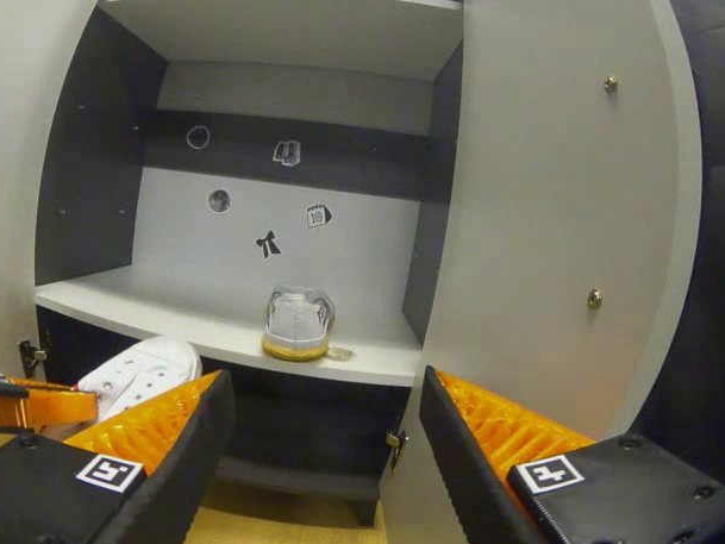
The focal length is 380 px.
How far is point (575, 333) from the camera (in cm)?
12.4
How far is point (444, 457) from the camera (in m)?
0.097
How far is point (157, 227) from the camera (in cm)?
62.7
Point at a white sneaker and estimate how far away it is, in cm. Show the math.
Position in the image: (299, 312)
Edge pixels: (266, 318), (327, 328)
Size in pixels = √((327 - 266)² + (328 - 318)²) = 62 px
Actual size ≈ 6.0 cm
Depth = focal length × actual size / size in pixels = 380 × 6.0 / 62 = 36.8 cm
